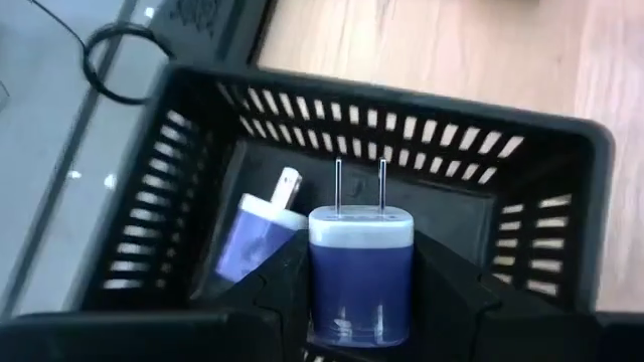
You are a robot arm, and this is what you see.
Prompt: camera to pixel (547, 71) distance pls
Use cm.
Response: Depth: 14 cm.

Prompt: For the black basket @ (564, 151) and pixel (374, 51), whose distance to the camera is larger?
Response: Pixel (374, 51) is farther.

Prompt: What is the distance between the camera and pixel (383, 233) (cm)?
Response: Close to 8 cm.

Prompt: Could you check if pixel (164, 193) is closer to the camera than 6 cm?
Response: no

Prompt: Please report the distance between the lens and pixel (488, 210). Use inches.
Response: 5 in, roughly.

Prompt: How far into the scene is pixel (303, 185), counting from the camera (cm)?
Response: I'd estimate 15 cm.

